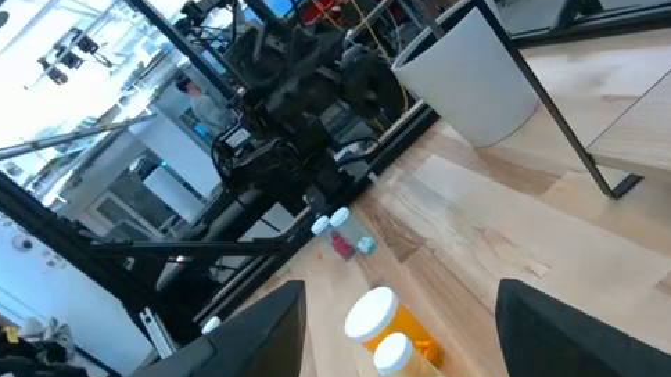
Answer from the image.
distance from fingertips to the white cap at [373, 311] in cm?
20.5

